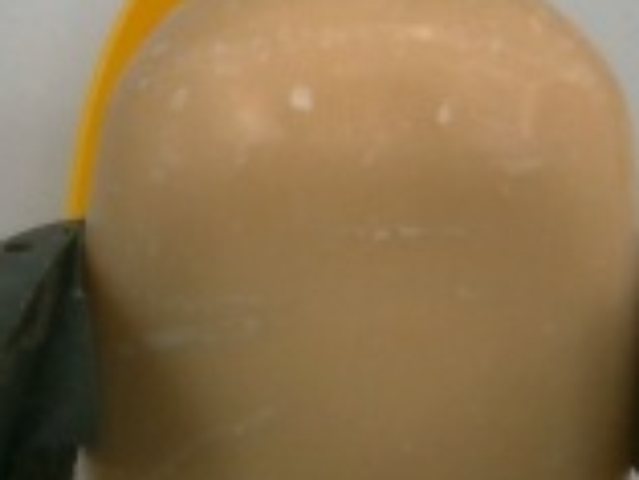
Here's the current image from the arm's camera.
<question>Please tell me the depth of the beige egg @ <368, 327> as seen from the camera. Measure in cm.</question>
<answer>about 8 cm</answer>
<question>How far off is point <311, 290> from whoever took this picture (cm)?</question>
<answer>about 8 cm</answer>
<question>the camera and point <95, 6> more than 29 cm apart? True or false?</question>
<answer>false</answer>
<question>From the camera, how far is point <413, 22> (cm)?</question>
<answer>about 8 cm</answer>
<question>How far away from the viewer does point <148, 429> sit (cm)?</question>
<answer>about 8 cm</answer>
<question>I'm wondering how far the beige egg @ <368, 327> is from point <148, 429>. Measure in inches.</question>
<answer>about 1 in</answer>
